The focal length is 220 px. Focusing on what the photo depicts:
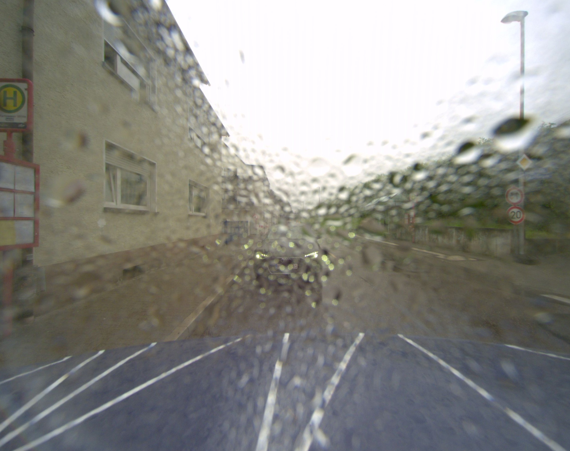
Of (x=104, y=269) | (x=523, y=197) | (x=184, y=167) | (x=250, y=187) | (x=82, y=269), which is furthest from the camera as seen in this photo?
(x=250, y=187)

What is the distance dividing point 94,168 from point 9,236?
2.06 metres

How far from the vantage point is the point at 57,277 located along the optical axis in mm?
3574

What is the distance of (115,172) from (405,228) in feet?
52.5

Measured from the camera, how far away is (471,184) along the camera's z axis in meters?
11.4

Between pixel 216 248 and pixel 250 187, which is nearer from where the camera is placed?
pixel 216 248

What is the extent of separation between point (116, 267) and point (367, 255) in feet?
30.7

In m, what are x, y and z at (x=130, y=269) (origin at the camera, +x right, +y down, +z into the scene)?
(-3.61, 1.03, 5.24)

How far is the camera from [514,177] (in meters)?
8.90

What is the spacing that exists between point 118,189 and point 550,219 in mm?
13876

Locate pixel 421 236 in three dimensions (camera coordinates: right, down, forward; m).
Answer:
(7.76, 0.61, 12.51)

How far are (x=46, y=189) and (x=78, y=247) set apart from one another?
42.0 inches

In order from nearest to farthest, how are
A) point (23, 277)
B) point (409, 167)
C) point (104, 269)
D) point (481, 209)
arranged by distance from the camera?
point (23, 277) → point (104, 269) → point (481, 209) → point (409, 167)

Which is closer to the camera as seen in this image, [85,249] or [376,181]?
[85,249]

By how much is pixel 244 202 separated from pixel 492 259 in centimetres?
2346

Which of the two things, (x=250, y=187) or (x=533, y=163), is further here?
(x=250, y=187)

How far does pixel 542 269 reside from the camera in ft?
21.6

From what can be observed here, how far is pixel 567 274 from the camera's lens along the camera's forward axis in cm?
599

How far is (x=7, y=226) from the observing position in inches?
103

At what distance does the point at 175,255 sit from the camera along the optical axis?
733 cm

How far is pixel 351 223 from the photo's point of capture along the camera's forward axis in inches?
1051

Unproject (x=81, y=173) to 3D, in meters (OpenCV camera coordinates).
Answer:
(-3.64, -0.93, 4.00)

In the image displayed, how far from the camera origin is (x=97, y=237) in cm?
432
